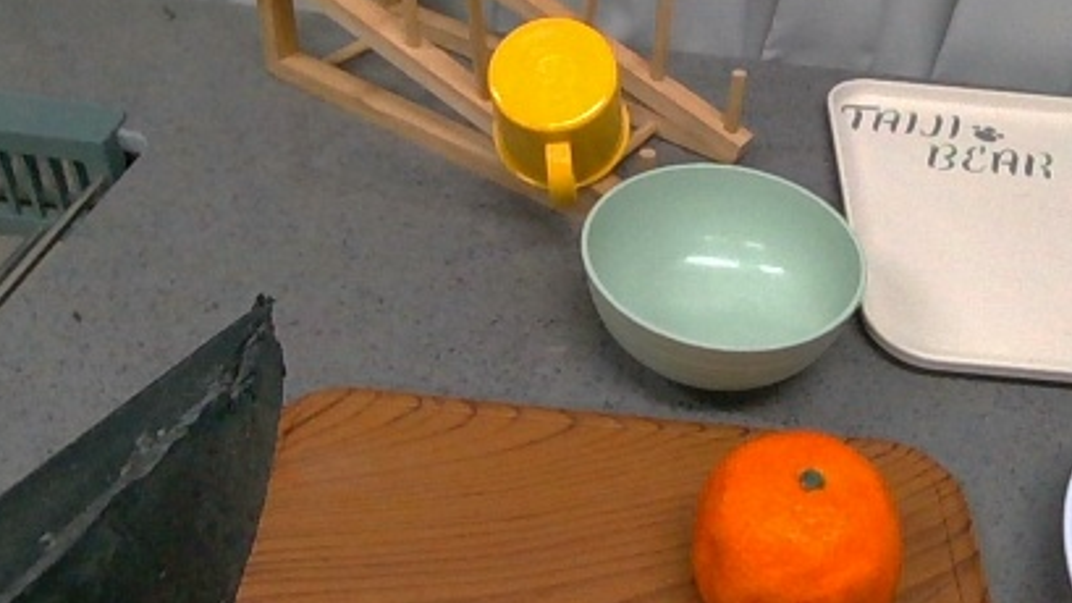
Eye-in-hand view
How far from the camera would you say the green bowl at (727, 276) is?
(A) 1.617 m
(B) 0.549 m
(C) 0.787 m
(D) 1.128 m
B
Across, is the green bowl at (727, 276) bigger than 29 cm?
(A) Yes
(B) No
B
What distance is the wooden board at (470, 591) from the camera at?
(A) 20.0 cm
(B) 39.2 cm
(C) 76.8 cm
B
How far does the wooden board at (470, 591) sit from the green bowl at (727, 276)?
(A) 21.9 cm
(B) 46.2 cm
A
